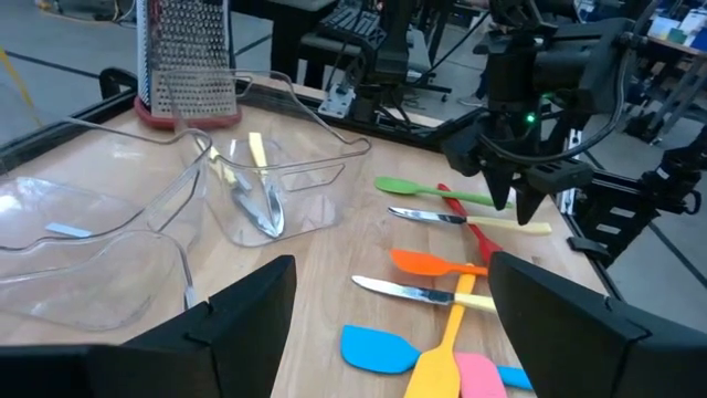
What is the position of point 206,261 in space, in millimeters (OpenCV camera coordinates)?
(-146, 57, 345)

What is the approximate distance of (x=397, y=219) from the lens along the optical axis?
465 mm

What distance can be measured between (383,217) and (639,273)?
2.072 metres

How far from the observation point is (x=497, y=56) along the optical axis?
37.1 centimetres

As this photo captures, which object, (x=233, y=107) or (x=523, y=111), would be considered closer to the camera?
(x=523, y=111)

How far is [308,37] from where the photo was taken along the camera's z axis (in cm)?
90.5

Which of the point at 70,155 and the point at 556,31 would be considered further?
the point at 70,155

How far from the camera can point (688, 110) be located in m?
3.485

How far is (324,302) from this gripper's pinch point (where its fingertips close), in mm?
242

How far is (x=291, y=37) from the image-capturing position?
914mm

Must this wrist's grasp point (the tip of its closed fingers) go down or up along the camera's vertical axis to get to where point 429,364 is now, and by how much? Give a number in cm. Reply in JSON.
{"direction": "down", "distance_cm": 11.4}

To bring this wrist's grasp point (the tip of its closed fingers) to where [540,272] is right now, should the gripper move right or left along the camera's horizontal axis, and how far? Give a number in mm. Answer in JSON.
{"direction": "right", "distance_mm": 35}

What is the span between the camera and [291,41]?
92.2 centimetres

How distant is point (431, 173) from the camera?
588 millimetres

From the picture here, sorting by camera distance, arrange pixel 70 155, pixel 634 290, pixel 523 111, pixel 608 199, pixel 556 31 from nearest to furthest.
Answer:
pixel 556 31
pixel 523 111
pixel 70 155
pixel 608 199
pixel 634 290

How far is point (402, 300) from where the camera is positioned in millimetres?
356

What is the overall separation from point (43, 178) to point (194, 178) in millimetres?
223

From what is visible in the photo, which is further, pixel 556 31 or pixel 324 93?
pixel 324 93

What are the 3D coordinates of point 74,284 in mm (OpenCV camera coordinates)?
(-236, 69, 297)

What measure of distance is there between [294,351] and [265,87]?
54.0 cm

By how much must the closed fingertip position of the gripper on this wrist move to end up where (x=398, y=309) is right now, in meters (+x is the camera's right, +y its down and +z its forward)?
(0.030, 0.084, 0.236)

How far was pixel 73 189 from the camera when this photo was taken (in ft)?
1.268

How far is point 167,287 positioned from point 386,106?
0.497 meters

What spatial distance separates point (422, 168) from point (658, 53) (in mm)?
4402

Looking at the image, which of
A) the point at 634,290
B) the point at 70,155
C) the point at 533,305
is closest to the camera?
the point at 533,305

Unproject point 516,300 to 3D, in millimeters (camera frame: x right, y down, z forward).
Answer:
(40, 25, 90)

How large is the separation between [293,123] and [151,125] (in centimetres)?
21.8
